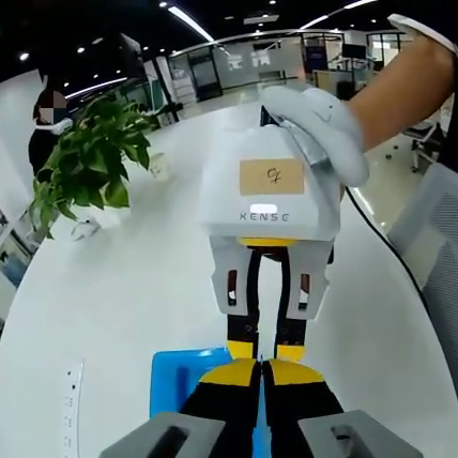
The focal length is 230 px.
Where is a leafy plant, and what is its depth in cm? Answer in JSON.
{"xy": [82, 173], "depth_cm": 36.6}
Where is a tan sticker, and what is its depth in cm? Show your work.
Location: (261, 176)
Edge pixels: (239, 177), (303, 176)
Apparent size = √((303 − 239)² + (177 − 176)²) = 64 px
Physical size ≈ 2.5 cm
Distance from the camera = focal length × physical size ÷ apparent size = 230 × 2.5 ÷ 64 = 9.0 cm
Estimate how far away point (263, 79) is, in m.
4.194
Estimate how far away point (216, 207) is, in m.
0.086
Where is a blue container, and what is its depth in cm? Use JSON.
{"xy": [178, 371], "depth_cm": 25.7}
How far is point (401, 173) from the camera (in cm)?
171.4
